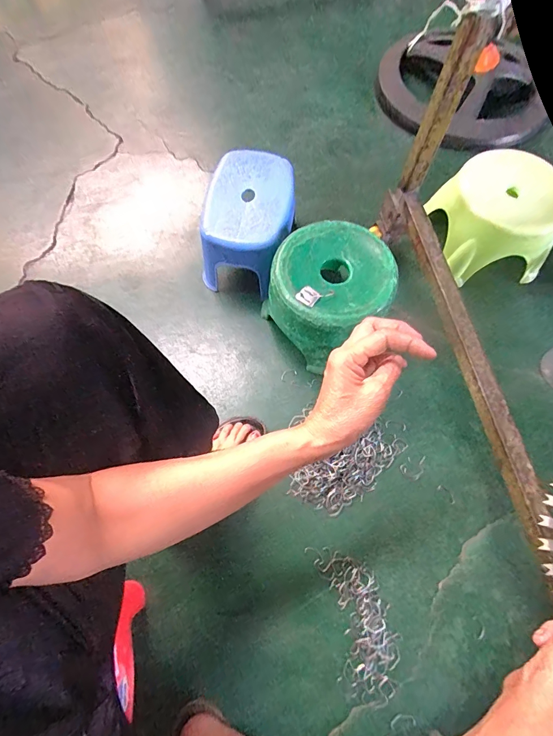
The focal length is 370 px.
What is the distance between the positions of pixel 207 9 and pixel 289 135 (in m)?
0.763

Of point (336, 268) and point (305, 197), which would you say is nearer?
point (336, 268)

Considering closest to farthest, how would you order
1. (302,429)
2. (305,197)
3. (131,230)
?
(302,429) < (131,230) < (305,197)

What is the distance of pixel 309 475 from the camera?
639 millimetres

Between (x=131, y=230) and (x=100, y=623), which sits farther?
(x=131, y=230)

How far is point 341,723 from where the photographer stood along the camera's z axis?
0.505 meters

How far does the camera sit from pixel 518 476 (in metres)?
0.499

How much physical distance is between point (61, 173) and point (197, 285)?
1.647 feet

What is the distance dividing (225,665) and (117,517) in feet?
1.366

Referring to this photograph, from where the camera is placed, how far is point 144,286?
782 mm

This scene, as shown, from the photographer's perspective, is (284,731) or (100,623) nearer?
(100,623)

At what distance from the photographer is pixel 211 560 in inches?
23.28

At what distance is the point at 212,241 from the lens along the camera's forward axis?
67.8cm

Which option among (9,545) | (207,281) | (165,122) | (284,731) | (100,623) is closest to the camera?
(9,545)

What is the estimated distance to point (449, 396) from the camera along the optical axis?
719 millimetres

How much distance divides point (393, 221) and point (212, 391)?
49.7 cm

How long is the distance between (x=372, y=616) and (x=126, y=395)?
520 mm

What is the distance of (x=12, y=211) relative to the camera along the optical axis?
94.5 cm

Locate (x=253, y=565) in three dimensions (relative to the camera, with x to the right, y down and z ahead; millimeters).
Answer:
(-39, 329, 591)

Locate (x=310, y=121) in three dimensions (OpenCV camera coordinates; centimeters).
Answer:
(9.6, -69.8, 108.5)

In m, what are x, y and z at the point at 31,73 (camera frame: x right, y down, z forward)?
(-0.693, -0.828, 1.079)

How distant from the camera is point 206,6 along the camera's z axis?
54.73 inches

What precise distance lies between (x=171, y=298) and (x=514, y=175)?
745 mm
